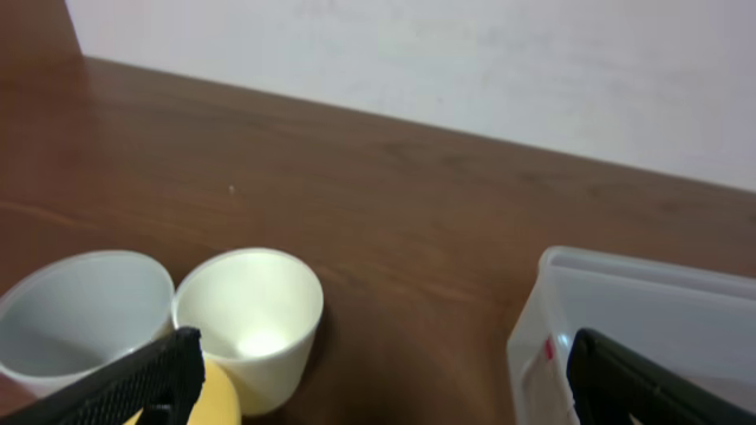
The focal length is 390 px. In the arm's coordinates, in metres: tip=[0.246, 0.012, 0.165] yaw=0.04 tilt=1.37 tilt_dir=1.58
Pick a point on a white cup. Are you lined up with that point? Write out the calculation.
White cup: pixel (248, 299)
Where the gripper would land if lowered vertically: below the picture
Gap right in the picture ≈ -0.067 m
Gap up in the picture ≈ 0.113 m
Picture right, in the arm's axes = (cos(yaw), sin(yaw)) = (cos(0.04), sin(0.04)) = (0.999, 0.040)
Picture up, in the arm's axes = (-sin(yaw), cos(yaw)) = (-0.040, 0.999)
Move = gap right * picture right + gap up * picture up = -0.067 * (0.999, 0.040) + 0.113 * (-0.040, 0.999) = (-0.071, 0.110) m
Target = tip + move = (0.246, 0.012) + (-0.071, 0.110) = (0.175, 0.122) m
Distance to move = sqrt((-0.071)^2 + 0.110^2) = 0.131 m
Lined up (within 0.02 m)? 0.131 >= 0.02, so no
